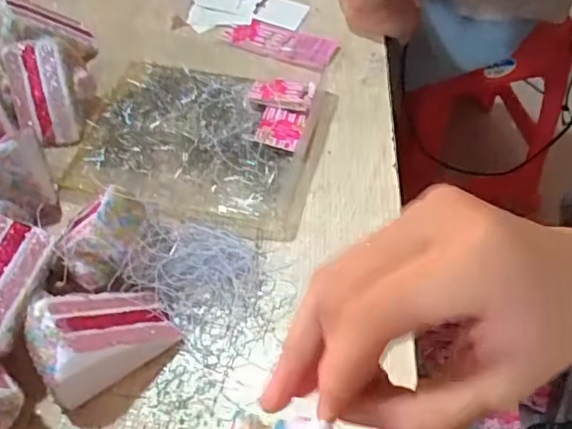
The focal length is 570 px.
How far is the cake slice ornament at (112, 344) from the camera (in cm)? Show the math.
Opposite edges: (36, 370), (154, 297)
Real size ≈ 9.2 cm
Size in the image = √((154 - 36)² + (370 - 297)²) = 139 px
Depth = focal length × real size / size in the image = 570 × 9.2 / 139 = 37.7 cm
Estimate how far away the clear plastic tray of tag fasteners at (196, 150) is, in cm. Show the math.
Opposite edges: (94, 115), (314, 171)
Real size ≈ 19.7 cm
Size in the image = √((314 - 94)² + (171 - 115)²) = 227 px
Depth = focal length × real size / size in the image = 570 × 19.7 / 227 = 49.5 cm
